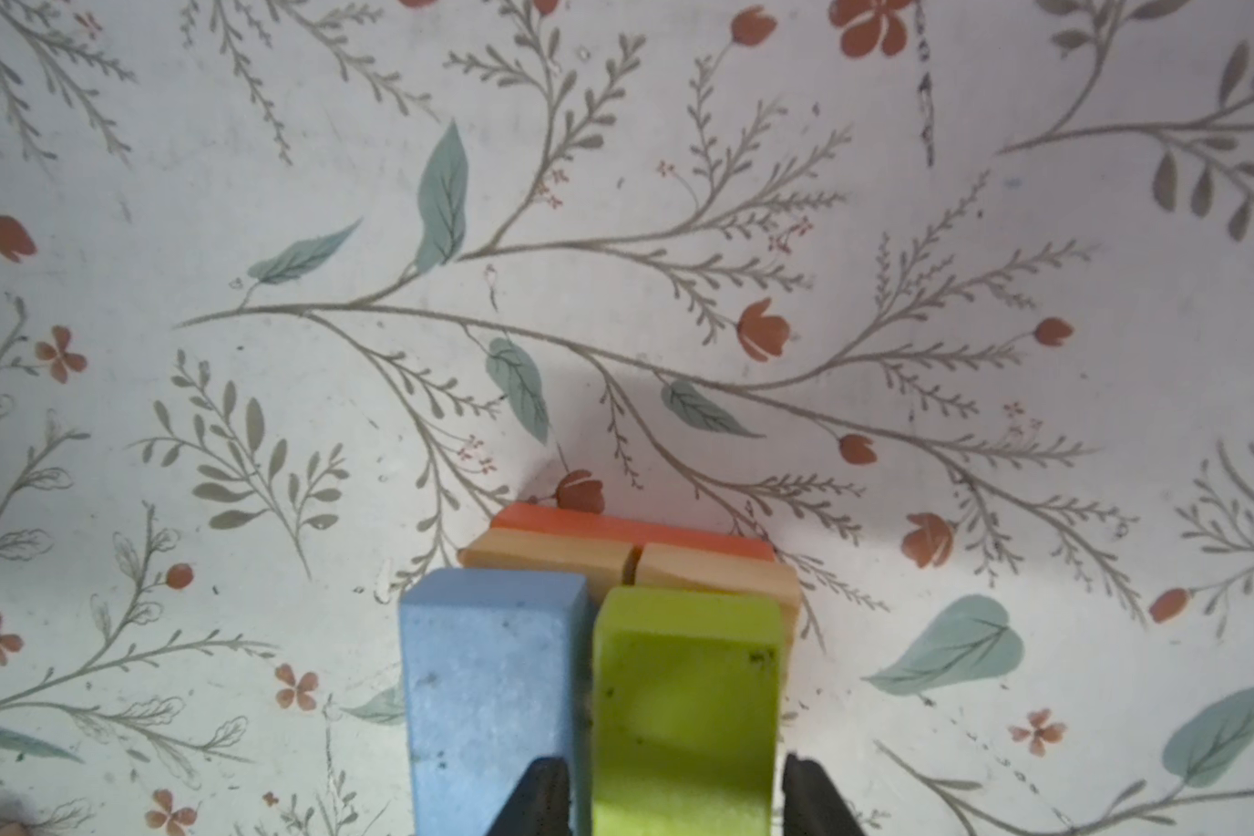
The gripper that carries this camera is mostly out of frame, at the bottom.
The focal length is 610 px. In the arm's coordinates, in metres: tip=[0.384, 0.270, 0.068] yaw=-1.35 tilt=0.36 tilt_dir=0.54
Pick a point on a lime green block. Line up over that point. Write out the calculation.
Lime green block: at (691, 653)
Going straight down, the gripper lands at: (672, 780)
Gap right in the picture ≈ 0.004 m
Gap up in the picture ≈ 0.021 m
Picture right, in the arm's axes = (cos(yaw), sin(yaw)) = (cos(-1.35), sin(-1.35)) = (0.219, -0.976)
Picture up, in the arm's axes = (-sin(yaw), cos(yaw)) = (0.976, 0.219)
Move = gap right × picture right + gap up × picture up = 0.004 × (0.219, -0.976) + 0.021 × (0.976, 0.219) = (0.021, 0.001) m
Target = tip + move = (0.384, 0.270) + (0.021, 0.001) = (0.405, 0.271) m
Distance to move = √(0.021² + 0.001²) = 0.021 m
Already lined up (within 0.02 m)? 0.021 ≥ 0.02, so no
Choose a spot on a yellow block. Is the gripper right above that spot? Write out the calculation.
Yellow block: at (514, 550)
Going straight down, the gripper lands at: (672, 780)
Gap right in the picture ≈ -0.031 m
Gap up in the picture ≈ 0.031 m
Picture right, in the arm's axes = (cos(yaw), sin(yaw)) = (cos(-1.35), sin(-1.35)) = (0.219, -0.976)
Picture up, in the arm's axes = (-sin(yaw), cos(yaw)) = (0.976, 0.219)
Move = gap right × picture right + gap up × picture up = -0.031 × (0.219, -0.976) + 0.031 × (0.976, 0.219) = (0.023, 0.037) m
Target = tip + move = (0.384, 0.270) + (0.023, 0.037) = (0.407, 0.307) m
Distance to move = √(0.023² + 0.037²) = 0.044 m
Lined up (within 0.02 m)? 0.044 ≥ 0.02, so no
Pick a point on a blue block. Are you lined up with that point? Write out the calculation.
Blue block: at (496, 630)
Going straight down, the gripper lands at: (672, 780)
Gap right in the picture ≈ -0.028 m
Gap up in the picture ≈ 0.023 m
Picture right, in the arm's axes = (cos(yaw), sin(yaw)) = (cos(-1.35), sin(-1.35)) = (0.219, -0.976)
Picture up, in the arm's axes = (-sin(yaw), cos(yaw)) = (0.976, 0.219)
Move = gap right × picture right + gap up × picture up = -0.028 × (0.219, -0.976) + 0.023 × (0.976, 0.219) = (0.016, 0.032) m
Target = tip + move = (0.384, 0.270) + (0.016, 0.032) = (0.400, 0.302) m
Distance to move = √(0.016² + 0.032²) = 0.036 m
Lined up (within 0.02 m)? 0.036 ≥ 0.02, so no
